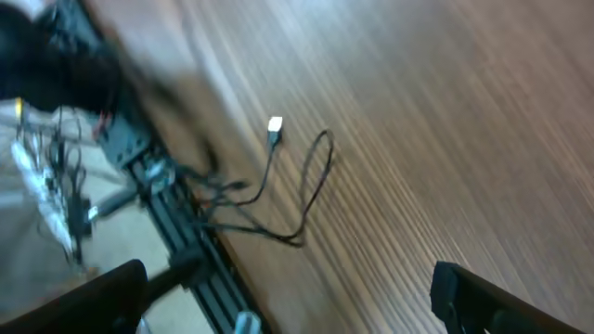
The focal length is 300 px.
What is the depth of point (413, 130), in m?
0.31
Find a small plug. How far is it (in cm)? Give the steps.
Location: (275, 123)
Endpoints: (274, 117), (274, 146)
Span in pixels = 146 - 117 = 29 px
True span ≈ 3.3 cm
Depth = focal length · true span / span in pixels = 300 · 3.3 / 29 = 34.1 cm
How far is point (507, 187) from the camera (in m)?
0.29
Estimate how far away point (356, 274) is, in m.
0.33
